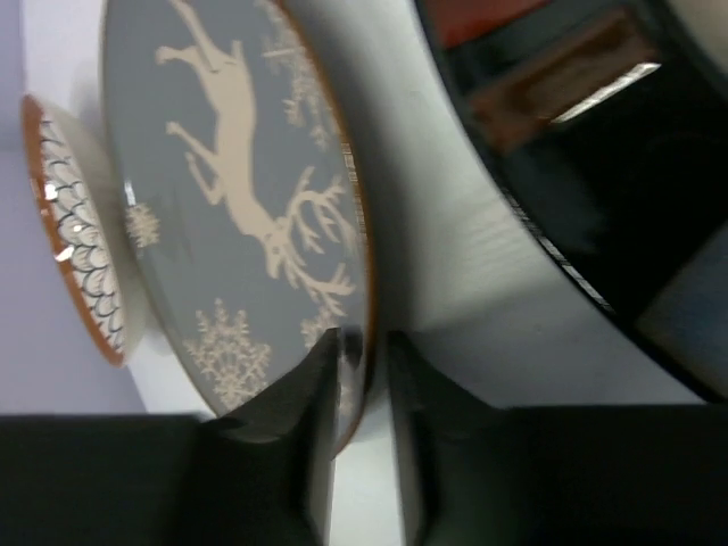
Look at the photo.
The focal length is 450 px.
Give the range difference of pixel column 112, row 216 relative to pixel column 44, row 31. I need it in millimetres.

-105 millimeters.

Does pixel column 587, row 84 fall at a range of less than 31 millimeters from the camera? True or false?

False

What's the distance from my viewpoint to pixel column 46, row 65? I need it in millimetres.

405 millimeters.

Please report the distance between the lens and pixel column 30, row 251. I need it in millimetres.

That's 521 millimeters.

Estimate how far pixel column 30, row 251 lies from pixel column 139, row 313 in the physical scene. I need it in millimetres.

They're about 334 millimeters apart.

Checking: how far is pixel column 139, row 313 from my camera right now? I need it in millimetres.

Approximately 300 millimeters.

